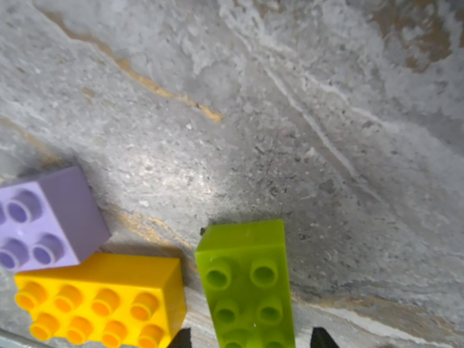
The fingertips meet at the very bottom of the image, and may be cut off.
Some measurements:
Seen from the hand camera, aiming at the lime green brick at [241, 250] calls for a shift up.
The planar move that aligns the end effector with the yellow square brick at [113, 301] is 5.6 cm left and 1.4 cm up.
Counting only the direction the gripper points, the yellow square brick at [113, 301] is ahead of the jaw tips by 0.6 cm.
